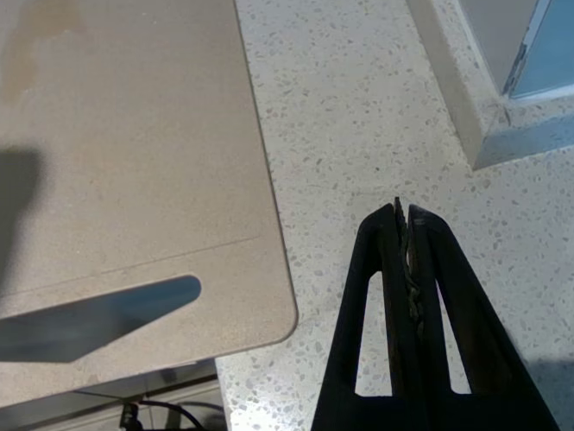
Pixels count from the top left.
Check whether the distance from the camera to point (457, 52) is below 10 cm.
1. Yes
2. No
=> 2
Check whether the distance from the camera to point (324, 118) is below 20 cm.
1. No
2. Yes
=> 1
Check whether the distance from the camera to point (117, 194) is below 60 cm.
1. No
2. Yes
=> 2
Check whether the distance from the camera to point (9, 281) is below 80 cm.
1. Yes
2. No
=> 1
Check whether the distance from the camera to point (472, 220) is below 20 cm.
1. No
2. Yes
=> 1
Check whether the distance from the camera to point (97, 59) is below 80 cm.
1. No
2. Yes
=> 2
